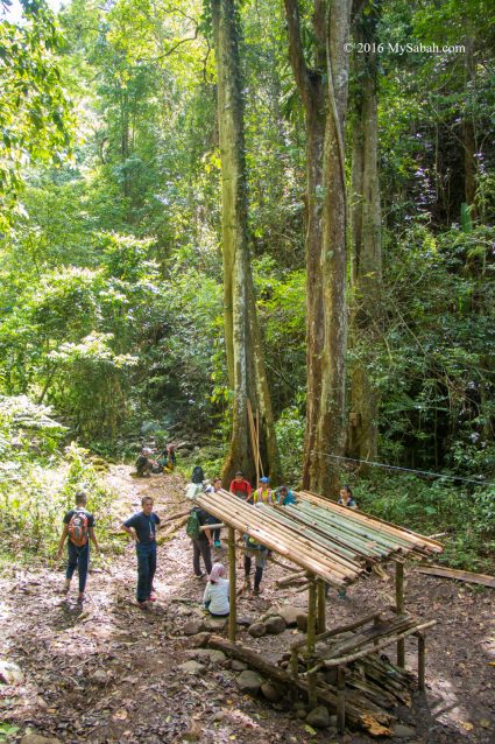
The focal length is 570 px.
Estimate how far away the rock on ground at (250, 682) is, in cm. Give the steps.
Opposite edges: (235, 681), (262, 681)
Actual size ≈ 27.9 cm
Size in the image = 262 - 235 = 27 px
Distance = focal length × actual size / size in the image = 570 × 27.9 / 27 = 589.0 cm
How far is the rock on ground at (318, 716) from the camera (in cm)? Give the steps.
Opposite edges: (305, 718), (330, 718)
Actual size ≈ 23.8 cm
Size in the image = 330 - 305 = 25 px
Distance = focal length × actual size / size in the image = 570 × 23.8 / 25 = 542.6 cm
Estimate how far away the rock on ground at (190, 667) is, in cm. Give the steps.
Opposite edges: (178, 667), (205, 668)
Actual size ≈ 29.3 cm
Size in the image = √((205 - 178)² + (668 - 667)²) = 27 px
Distance = focal length × actual size / size in the image = 570 × 29.3 / 27 = 618.6 cm
